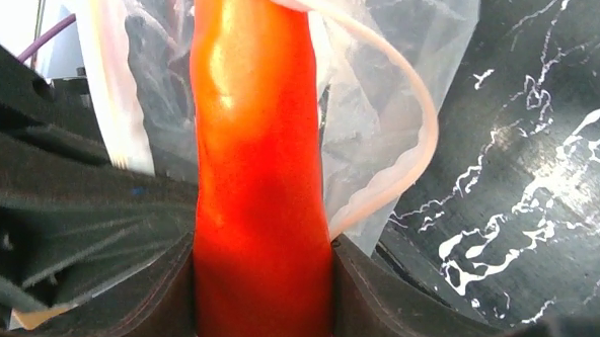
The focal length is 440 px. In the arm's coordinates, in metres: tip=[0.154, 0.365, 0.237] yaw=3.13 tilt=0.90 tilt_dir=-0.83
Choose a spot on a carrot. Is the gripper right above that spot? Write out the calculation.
Carrot: pixel (263, 236)
Where the gripper would land: (465, 146)
Error right in the image: about 0.027 m (as if seen from straight overhead; perspective puts the point's pixel left of the landing spot)
Error up in the image: about 0.018 m (as if seen from straight overhead; perspective puts the point's pixel below the landing spot)
Image right, in the arm's axes = (cos(yaw), sin(yaw)) = (cos(3.13), sin(3.13)) = (-1.000, 0.012)
Image up, in the arm's axes = (-sin(yaw), cos(yaw)) = (-0.012, -1.000)
Move = error right * image right + error up * image up = 0.027 * (-1.000, 0.012) + 0.018 * (-0.012, -1.000) = (-0.027, -0.018) m
New position = tip + move = (0.154, 0.365) + (-0.027, -0.018) = (0.127, 0.347) m
Distance to move = sqrt((-0.027)^2 + (-0.018)^2) = 0.032 m
Lined up (within 0.02 m)? 0.032 >= 0.02, so no
